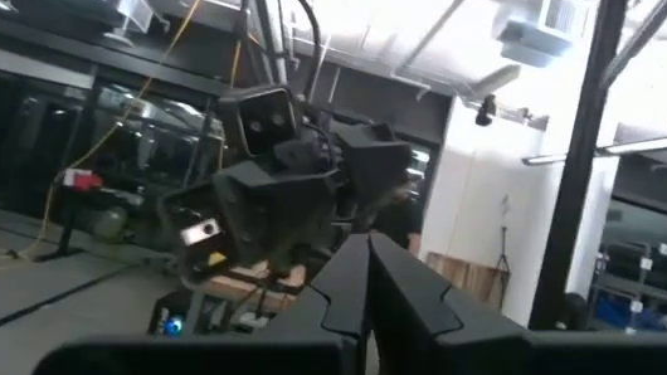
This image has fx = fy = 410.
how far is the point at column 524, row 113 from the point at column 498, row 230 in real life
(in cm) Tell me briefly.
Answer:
Roughly 148 cm.
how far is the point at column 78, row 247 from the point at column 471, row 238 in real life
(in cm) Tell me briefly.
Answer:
Roughly 460 cm.
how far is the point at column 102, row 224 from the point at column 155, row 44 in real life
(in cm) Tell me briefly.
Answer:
Roughly 226 cm.
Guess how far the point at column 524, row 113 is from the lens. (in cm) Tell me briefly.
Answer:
Depth: 499 cm.
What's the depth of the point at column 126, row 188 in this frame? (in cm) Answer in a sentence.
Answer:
That's 439 cm.
